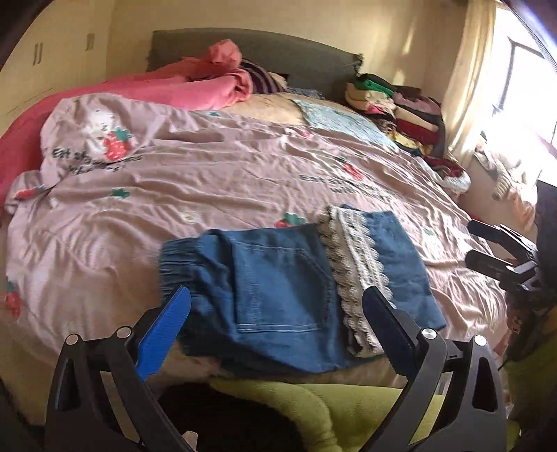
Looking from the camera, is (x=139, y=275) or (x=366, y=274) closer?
(x=139, y=275)

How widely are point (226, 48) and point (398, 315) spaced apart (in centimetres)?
137.9

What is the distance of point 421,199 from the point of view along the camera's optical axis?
0.48 meters

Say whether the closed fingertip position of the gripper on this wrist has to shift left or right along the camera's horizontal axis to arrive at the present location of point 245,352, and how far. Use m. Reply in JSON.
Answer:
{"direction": "left", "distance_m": 0.025}

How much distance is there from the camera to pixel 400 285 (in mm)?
253

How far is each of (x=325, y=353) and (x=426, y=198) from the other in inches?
20.60

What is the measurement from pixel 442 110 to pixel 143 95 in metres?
2.34

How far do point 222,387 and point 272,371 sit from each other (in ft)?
0.18

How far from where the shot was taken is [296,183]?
398 mm

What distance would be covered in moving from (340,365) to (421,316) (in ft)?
0.49

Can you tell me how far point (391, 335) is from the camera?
0.07 m

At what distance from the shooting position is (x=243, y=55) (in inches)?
58.17

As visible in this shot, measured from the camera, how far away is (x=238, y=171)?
388mm

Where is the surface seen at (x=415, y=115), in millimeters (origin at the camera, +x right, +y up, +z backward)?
(1248, 1030, -1424)

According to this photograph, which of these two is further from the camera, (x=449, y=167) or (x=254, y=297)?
(x=449, y=167)

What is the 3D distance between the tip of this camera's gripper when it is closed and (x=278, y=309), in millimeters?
80

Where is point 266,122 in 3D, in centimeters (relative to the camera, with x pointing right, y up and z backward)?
(-3.3, 35.9, -65.2)

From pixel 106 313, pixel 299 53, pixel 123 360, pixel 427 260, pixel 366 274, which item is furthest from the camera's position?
pixel 299 53

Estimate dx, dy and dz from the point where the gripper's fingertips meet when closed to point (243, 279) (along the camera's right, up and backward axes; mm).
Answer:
(-30, -12, -62)

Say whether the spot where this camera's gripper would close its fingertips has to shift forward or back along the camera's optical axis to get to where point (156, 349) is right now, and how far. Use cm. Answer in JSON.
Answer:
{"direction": "back", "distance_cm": 6.6}

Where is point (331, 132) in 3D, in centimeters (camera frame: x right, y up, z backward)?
(20.7, 36.4, -72.8)

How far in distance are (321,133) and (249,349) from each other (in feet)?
2.52

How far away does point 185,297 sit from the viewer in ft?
0.33

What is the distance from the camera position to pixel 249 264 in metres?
0.21

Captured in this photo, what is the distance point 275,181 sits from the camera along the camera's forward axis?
1.275 ft

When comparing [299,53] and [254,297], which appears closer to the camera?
[254,297]

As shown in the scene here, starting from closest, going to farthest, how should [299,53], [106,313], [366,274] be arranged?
[106,313]
[366,274]
[299,53]
